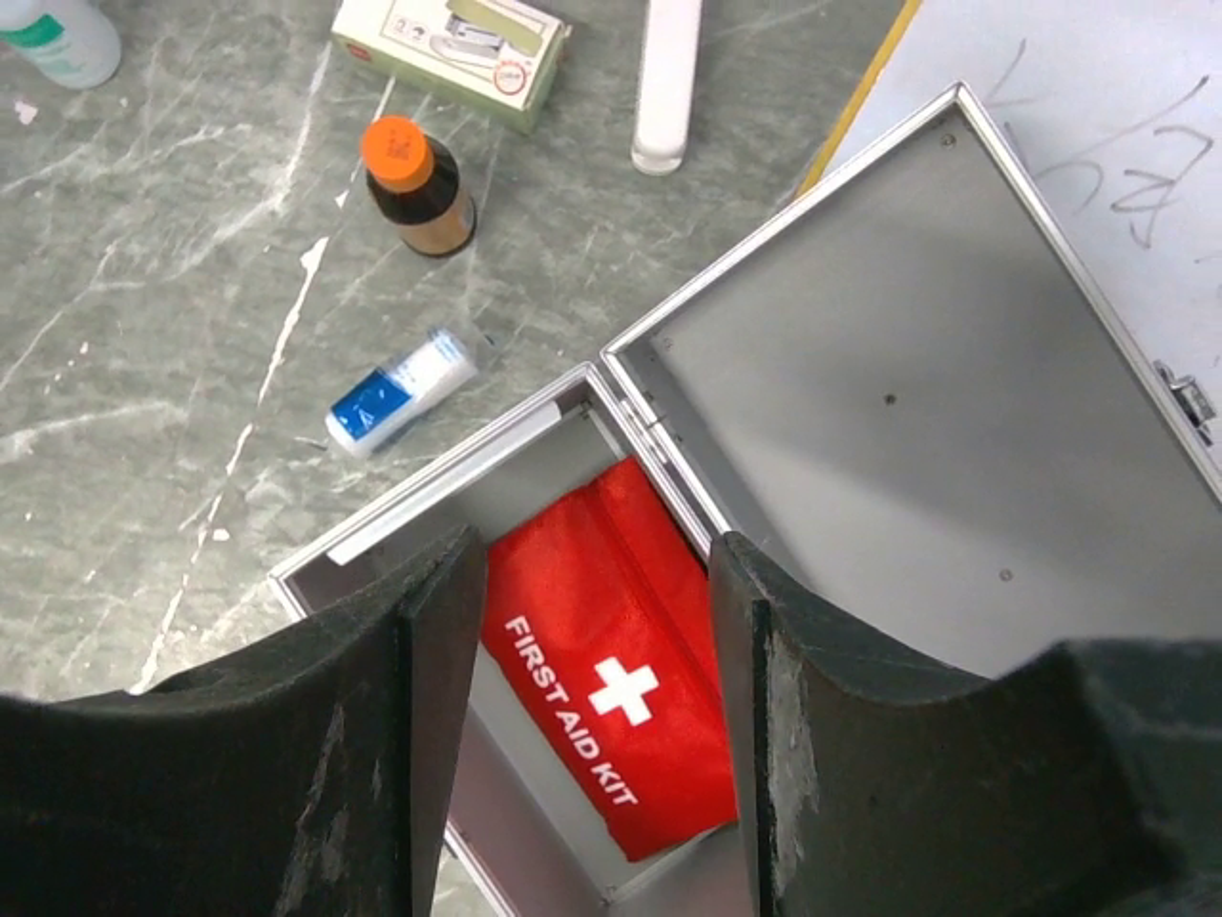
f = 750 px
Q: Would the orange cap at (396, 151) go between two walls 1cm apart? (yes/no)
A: No.
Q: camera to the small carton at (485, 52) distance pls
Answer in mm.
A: 391
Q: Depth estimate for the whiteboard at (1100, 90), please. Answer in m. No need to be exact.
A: 0.34
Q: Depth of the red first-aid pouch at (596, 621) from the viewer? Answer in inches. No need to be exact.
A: 15
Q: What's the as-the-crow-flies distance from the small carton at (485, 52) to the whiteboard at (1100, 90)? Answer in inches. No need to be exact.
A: 12
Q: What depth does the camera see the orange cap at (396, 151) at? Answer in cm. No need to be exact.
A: 33
